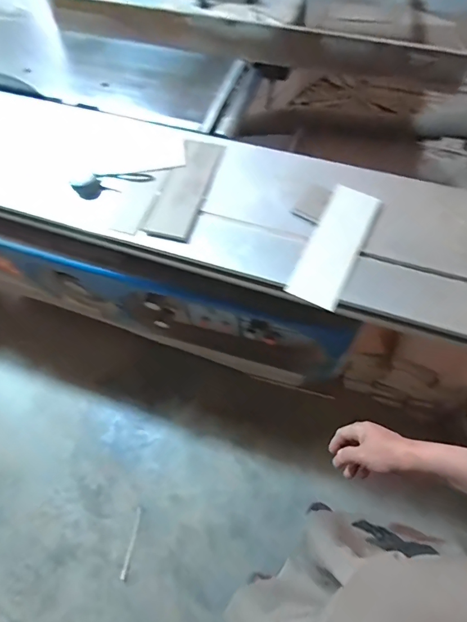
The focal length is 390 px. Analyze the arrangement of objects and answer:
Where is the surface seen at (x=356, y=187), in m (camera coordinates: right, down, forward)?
(0.274, -0.275, 0.863)

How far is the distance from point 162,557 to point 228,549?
22.3 centimetres

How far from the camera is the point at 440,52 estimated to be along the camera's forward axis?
35.88 inches

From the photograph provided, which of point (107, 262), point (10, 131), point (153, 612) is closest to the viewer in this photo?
point (107, 262)

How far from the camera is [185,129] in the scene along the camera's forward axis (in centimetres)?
100.9

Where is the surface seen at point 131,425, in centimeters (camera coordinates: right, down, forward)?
(-39.6, 44.7, 151.2)

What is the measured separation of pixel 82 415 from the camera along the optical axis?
1567 millimetres

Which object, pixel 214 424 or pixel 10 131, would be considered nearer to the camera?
pixel 10 131

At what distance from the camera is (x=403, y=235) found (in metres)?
0.800

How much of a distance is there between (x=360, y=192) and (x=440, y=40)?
80.91 inches

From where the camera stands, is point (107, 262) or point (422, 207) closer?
point (422, 207)

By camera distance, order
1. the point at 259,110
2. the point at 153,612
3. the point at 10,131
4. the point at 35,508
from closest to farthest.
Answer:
the point at 10,131 → the point at 153,612 → the point at 35,508 → the point at 259,110

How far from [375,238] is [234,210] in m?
0.307

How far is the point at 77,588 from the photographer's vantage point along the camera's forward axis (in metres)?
1.267

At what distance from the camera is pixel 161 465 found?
144.4 cm

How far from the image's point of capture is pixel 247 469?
4.648 feet

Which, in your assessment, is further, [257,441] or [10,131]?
[257,441]

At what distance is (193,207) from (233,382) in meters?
0.894

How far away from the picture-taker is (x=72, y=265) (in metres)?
0.980

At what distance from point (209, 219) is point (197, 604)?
4.055 ft

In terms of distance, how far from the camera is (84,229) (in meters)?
0.889

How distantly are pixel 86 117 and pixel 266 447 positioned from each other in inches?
51.33

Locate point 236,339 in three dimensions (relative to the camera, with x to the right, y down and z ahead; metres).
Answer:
(0.008, 0.088, 1.177)
